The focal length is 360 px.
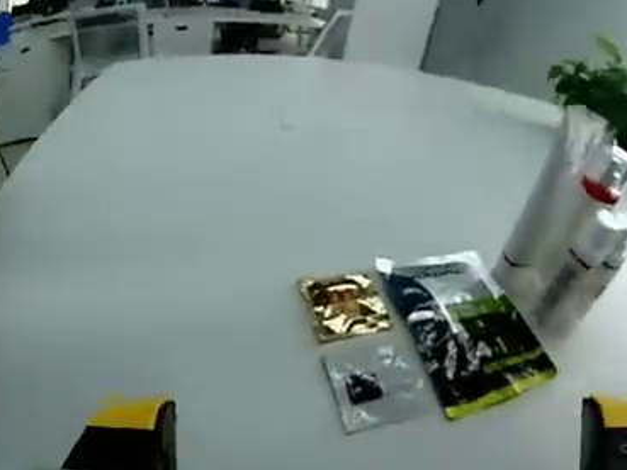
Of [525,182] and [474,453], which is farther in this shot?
[525,182]

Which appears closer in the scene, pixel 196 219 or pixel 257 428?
pixel 257 428

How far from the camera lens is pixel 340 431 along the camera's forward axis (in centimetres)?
20.1

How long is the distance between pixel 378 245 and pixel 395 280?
54mm

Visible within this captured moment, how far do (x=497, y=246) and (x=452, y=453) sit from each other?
0.844ft

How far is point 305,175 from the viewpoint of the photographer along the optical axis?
44.4cm

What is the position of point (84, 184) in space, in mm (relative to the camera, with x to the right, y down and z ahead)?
(-293, -63, 382)

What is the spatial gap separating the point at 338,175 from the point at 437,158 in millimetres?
199

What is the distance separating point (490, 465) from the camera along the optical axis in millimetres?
179

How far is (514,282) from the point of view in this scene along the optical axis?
30.8 centimetres

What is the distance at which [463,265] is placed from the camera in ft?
1.098

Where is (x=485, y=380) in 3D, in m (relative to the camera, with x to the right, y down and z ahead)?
(0.125, 0.111, 0.231)

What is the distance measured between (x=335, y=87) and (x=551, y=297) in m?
0.704

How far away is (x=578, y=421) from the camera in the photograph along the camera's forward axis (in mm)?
198

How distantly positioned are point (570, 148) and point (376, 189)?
0.812ft

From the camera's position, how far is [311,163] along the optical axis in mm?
472

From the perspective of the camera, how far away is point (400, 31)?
2629 mm

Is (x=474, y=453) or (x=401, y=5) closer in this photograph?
(x=474, y=453)

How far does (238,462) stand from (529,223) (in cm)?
29.3

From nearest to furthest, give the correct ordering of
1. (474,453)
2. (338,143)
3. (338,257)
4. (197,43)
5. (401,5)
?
(474,453), (338,257), (338,143), (197,43), (401,5)

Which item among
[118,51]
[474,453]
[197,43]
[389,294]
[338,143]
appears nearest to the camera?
[474,453]

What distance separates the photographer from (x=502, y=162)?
0.593 meters

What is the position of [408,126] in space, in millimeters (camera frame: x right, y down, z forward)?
(180, -212, 656)
